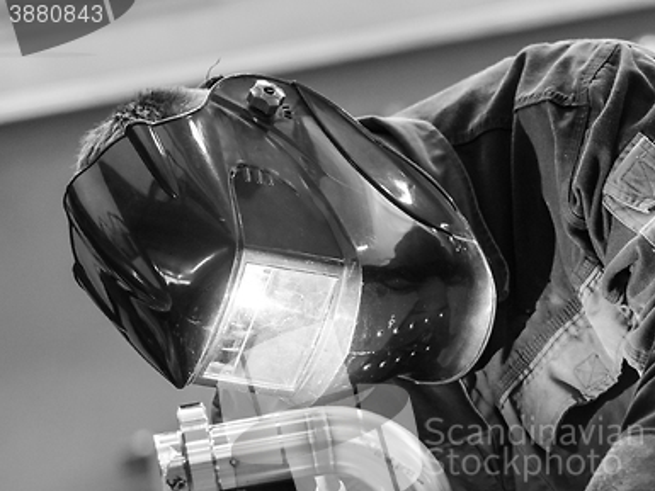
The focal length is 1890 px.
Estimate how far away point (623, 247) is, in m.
1.49
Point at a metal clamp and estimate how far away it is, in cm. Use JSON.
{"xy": [199, 462], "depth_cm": 142.9}
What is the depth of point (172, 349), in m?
1.52
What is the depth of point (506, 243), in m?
1.70
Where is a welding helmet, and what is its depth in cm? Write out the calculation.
Position in the image: (276, 248)
Endpoints: (68, 191), (494, 310)
Size in the image = √((494 - 68)² + (310 - 191)²) = 442 px
Real size ≈ 35.6 cm
Depth = focal length × real size / size in the image = 1890 × 35.6 / 442 = 152.2 cm
